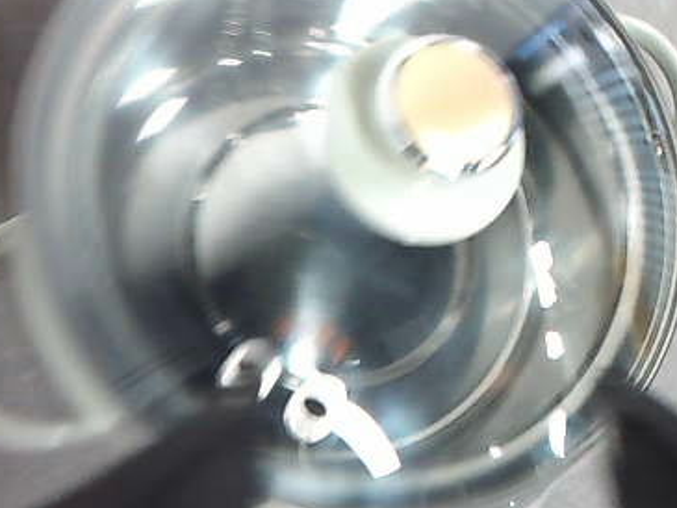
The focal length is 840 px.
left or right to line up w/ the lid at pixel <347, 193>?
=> left
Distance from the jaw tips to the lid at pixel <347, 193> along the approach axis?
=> 14.4 centimeters
